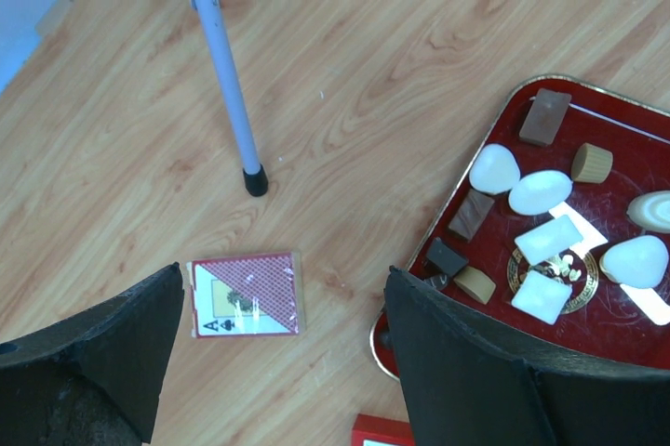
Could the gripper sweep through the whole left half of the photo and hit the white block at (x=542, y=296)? no
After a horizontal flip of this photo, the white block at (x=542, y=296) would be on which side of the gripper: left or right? left
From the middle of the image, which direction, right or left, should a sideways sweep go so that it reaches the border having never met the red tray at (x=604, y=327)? left
